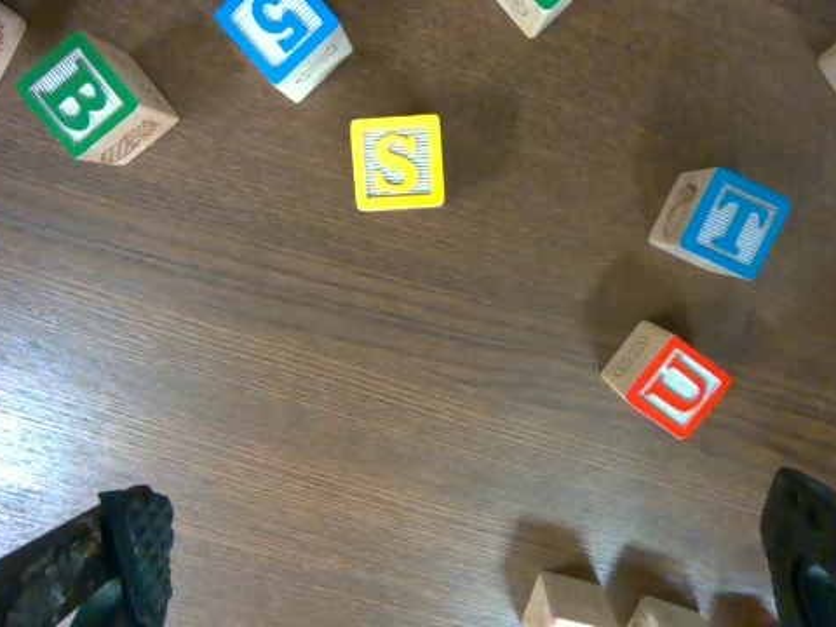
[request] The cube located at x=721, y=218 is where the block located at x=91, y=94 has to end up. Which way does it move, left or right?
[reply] Right
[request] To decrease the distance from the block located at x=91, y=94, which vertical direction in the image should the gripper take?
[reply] Up
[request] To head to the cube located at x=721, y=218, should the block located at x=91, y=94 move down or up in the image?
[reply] Down
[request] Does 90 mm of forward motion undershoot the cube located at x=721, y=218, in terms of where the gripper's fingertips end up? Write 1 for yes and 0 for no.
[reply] 1
